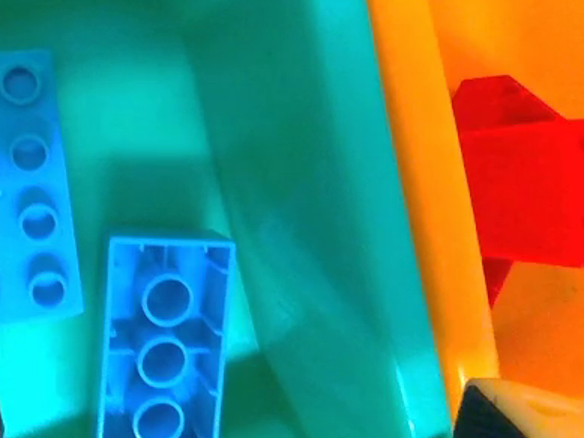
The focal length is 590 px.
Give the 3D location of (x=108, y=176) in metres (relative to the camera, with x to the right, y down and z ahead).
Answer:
(-0.050, -0.012, 0.156)

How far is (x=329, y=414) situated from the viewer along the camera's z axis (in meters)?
0.145

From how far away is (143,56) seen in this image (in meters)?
0.155

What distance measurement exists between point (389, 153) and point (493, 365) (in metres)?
0.047

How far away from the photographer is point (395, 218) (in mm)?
105

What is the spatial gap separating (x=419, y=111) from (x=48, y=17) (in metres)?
0.099

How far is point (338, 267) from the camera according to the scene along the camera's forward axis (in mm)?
115

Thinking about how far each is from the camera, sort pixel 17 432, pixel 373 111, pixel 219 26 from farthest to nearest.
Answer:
1. pixel 17 432
2. pixel 219 26
3. pixel 373 111

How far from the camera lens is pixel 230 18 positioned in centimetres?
12.4

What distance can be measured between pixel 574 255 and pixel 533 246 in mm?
10

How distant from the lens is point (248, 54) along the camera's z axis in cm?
12.2

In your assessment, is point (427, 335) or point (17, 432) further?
point (17, 432)

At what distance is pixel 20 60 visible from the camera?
0.126m

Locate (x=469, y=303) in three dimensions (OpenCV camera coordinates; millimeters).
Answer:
(32, 15, 114)

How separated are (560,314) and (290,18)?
0.550 ft

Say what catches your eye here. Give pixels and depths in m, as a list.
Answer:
- orange bin (410, 125): 0.103 m
- green bin (275, 80): 0.114 m
- red brick (560, 189): 0.146 m

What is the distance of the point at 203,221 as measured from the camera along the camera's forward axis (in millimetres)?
170

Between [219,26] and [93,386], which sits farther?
[93,386]
